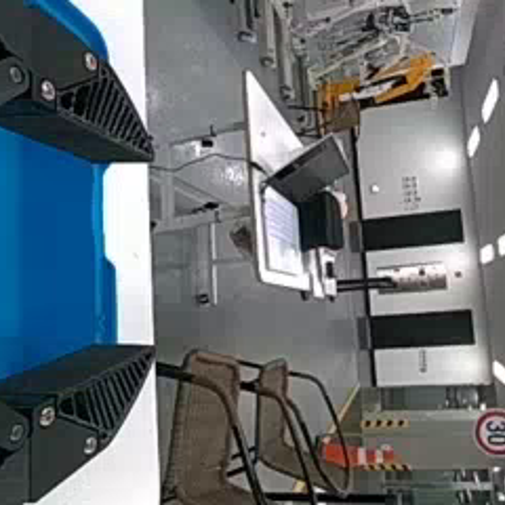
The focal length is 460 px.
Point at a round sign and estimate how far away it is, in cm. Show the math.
Position in the image: (497, 426)
Opposite edges: (498, 409), (498, 457)
Span in the image = 457 - 409 = 48 px
Physical span ≈ 47.6 cm
Distance from the camera = focal length * physical span / span in the image = 460 * 47.6 / 48 = 456.2 cm
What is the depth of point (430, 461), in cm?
755.5
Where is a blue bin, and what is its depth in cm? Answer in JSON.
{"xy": [19, 272], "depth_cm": 37.5}
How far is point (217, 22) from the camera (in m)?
3.174
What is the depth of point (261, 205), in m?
1.228
